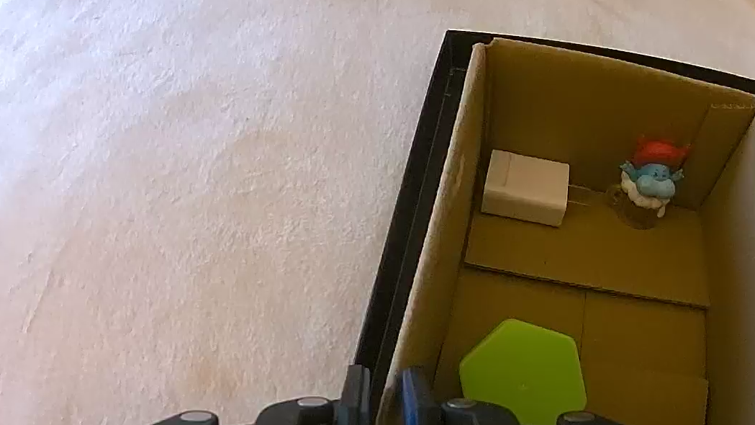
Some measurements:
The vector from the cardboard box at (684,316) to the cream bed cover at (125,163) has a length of 393mm.
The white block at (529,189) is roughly 46mm across.
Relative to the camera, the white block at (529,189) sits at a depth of 287mm.
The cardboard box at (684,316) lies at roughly 262mm from the camera.
